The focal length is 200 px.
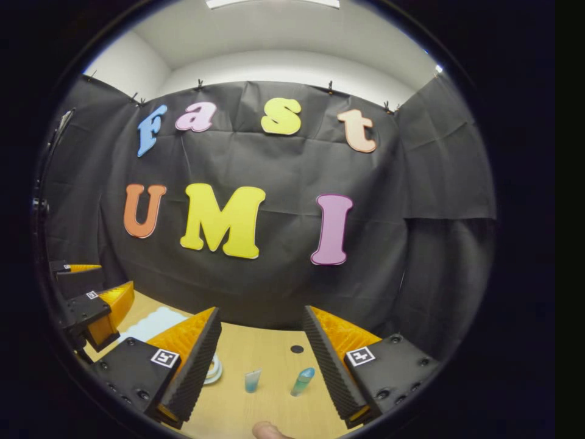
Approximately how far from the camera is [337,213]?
809 mm

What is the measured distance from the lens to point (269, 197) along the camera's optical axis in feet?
2.639

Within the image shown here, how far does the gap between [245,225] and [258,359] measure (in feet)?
1.974

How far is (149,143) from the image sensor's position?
0.840m

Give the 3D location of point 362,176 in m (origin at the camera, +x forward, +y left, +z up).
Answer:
(0.834, -0.314, 0.218)

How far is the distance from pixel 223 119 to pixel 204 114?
12.5cm

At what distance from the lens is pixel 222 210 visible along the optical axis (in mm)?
796

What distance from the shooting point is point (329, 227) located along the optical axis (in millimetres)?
804

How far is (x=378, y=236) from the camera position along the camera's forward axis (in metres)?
0.850

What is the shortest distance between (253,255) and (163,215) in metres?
0.489

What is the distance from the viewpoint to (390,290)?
848mm

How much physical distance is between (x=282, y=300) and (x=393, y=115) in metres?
1.294

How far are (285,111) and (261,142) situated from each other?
0.233m

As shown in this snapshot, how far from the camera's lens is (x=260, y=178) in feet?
2.648

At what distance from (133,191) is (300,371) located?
1227 mm

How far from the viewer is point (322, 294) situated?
2.640 ft

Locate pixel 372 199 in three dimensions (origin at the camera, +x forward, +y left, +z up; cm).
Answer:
(85.3, -36.3, 10.7)

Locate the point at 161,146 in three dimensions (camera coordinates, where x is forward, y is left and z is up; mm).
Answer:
(837, 666, 471)
